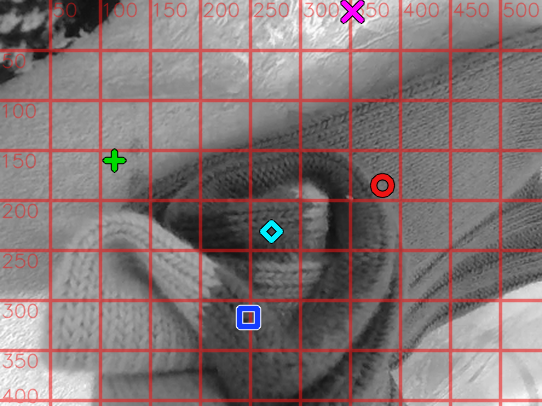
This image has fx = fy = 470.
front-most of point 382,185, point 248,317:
Point 248,317.
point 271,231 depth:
0.08 meters.
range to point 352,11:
0.09 meters.
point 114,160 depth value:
0.08 meters.
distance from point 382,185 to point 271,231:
0.04 meters.
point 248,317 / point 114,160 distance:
0.04 meters.
